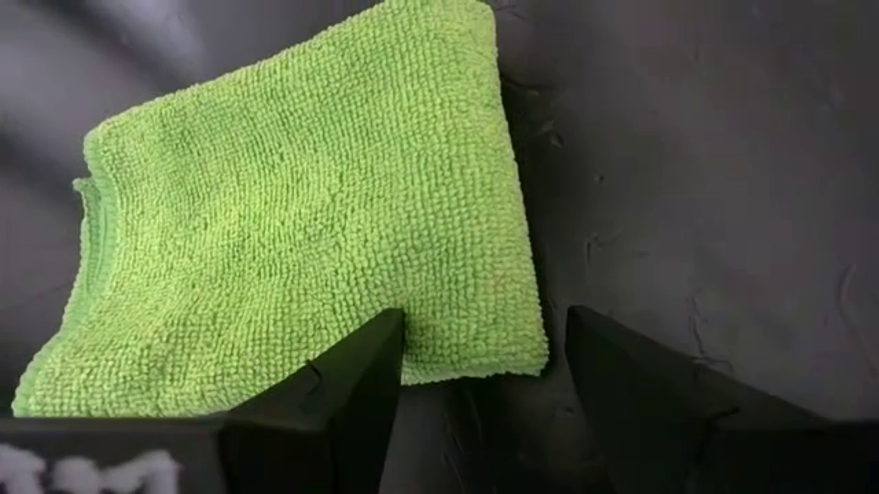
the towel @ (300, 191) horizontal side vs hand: Left.
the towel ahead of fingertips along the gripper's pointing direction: 2.9 cm.
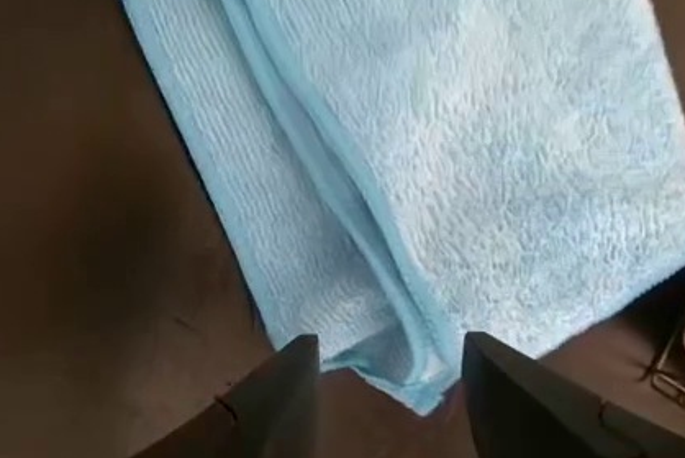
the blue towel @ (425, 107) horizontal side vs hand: Right.
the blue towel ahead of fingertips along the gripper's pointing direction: 6.7 cm.
